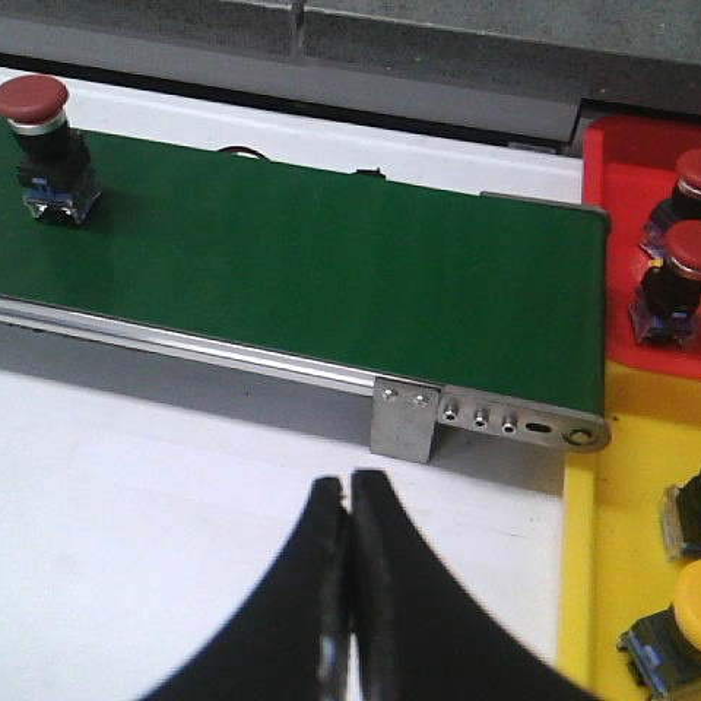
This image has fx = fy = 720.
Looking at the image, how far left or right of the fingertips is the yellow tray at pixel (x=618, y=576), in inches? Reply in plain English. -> The lateral shift required before the jaws line up with the yellow tray at pixel (x=618, y=576) is 5 inches right.
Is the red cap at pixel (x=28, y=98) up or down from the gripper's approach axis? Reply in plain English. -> In the tool frame, the vertical direction toward the red cap at pixel (x=28, y=98) is up.
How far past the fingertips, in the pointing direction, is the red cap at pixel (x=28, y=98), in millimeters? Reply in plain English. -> In the gripper's forward direction, the gap from the tips to the red cap at pixel (x=28, y=98) measures 285 millimeters.
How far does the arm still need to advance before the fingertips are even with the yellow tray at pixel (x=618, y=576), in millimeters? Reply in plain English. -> Depth-wise, along the approach, the yellow tray at pixel (x=618, y=576) lies in front of the fingers by 195 millimeters.
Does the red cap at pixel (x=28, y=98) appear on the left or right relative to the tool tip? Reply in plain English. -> Aligning the TCP with the red cap at pixel (x=28, y=98) requires a shift to the left.
